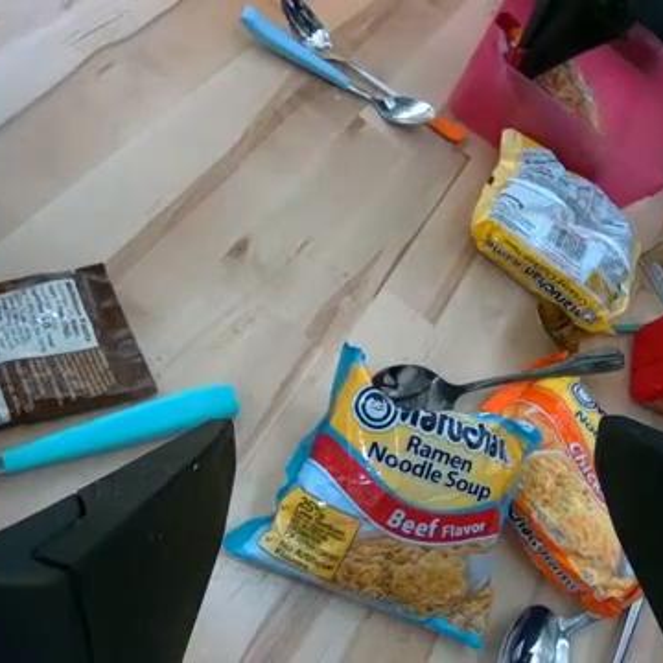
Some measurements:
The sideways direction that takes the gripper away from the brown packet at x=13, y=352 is right.
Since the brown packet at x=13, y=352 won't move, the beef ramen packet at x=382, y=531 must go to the left in the image to meet it.
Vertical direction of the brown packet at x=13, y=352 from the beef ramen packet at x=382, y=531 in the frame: up
